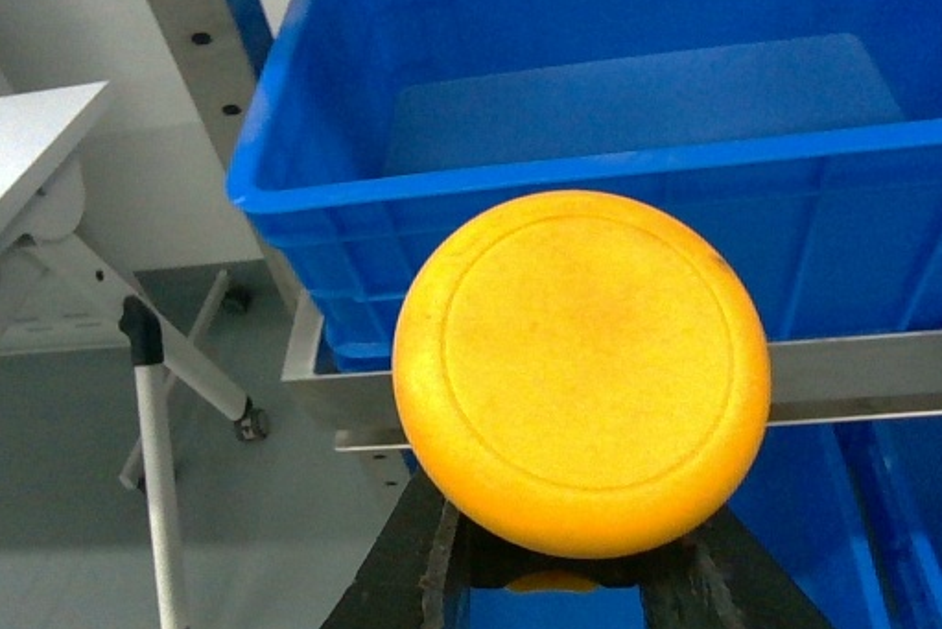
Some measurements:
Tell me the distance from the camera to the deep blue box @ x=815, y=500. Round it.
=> roughly 31 inches
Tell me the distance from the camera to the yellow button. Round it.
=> roughly 3 inches
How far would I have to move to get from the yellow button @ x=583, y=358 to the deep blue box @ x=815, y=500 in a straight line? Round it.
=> roughly 33 inches
